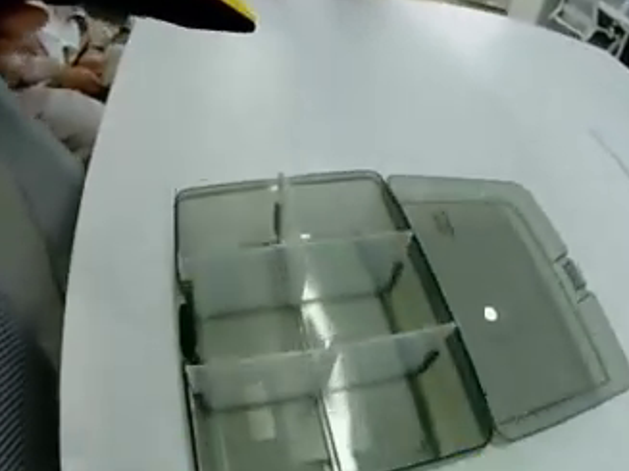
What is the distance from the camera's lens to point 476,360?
0.171 meters

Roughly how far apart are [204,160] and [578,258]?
0.972ft

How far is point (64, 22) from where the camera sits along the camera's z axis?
898 mm

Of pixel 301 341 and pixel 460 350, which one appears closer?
pixel 460 350

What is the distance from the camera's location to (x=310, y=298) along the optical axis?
22.2 cm

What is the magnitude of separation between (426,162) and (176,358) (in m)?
0.240

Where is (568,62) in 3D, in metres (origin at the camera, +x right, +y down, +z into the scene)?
(0.494, -0.369, 0.642)

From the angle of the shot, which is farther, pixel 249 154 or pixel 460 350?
pixel 249 154

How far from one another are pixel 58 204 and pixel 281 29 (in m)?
0.386

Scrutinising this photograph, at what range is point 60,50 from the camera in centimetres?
86.9

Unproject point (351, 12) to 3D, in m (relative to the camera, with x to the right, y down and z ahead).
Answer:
(0.061, -0.373, 0.600)

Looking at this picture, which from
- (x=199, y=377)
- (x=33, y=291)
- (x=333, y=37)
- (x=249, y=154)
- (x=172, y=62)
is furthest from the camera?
(x=333, y=37)

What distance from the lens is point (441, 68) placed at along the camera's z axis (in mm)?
470

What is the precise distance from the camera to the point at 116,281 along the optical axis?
0.724 feet

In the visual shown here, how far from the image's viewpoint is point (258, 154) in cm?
30.8

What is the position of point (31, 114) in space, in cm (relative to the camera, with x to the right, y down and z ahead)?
(-69.4, -34.3, 81.5)

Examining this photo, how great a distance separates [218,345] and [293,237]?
83mm

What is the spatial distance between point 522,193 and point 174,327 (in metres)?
0.243

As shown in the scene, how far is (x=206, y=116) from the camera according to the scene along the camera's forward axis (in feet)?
1.127

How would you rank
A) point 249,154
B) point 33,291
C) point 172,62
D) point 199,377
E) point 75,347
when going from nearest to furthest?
point 199,377 < point 75,347 < point 33,291 < point 249,154 < point 172,62

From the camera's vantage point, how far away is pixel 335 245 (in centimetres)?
18.6

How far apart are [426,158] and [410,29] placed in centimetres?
36.3

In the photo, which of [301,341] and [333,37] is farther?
[333,37]
